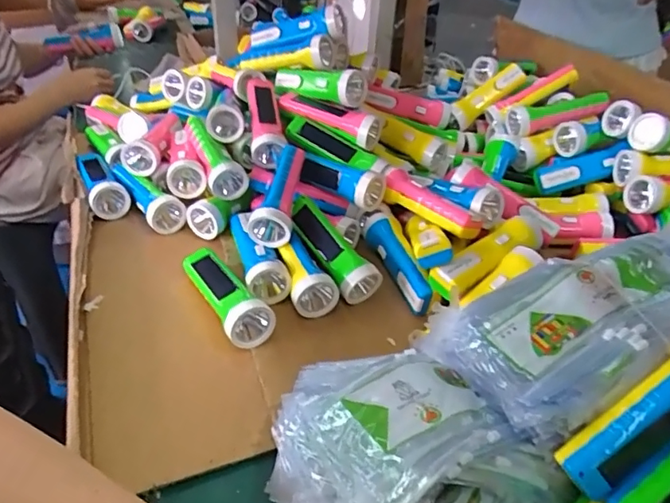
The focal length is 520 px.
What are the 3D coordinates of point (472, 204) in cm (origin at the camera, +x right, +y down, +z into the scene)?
(18.1, -6.1, 69.3)

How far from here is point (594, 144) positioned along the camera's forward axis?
792 mm

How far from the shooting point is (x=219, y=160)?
0.735 m

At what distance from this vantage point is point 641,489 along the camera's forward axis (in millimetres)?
387

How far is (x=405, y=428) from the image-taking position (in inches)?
16.91

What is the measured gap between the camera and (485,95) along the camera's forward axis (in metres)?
1.003

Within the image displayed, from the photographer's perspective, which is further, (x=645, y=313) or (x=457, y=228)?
(x=457, y=228)

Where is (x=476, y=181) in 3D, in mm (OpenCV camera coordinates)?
(202, -101, 750)

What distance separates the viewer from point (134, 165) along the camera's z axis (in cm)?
79.1

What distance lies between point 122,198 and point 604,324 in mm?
638

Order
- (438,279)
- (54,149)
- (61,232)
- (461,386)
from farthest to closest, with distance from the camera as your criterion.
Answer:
(61,232), (54,149), (438,279), (461,386)

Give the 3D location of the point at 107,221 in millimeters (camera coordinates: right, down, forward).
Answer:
(-330, -43, 759)

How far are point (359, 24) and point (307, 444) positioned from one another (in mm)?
1261

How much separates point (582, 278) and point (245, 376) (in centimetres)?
35.2

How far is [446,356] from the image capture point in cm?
50.5

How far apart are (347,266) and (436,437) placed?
27.6cm

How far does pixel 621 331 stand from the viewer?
0.457m

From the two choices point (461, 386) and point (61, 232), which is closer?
point (461, 386)

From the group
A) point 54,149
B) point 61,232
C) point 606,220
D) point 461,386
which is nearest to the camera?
point 461,386

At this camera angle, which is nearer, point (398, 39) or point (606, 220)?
point (606, 220)

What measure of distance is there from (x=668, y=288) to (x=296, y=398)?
365mm

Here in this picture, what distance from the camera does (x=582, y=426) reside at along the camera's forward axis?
414mm

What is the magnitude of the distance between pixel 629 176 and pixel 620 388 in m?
0.444
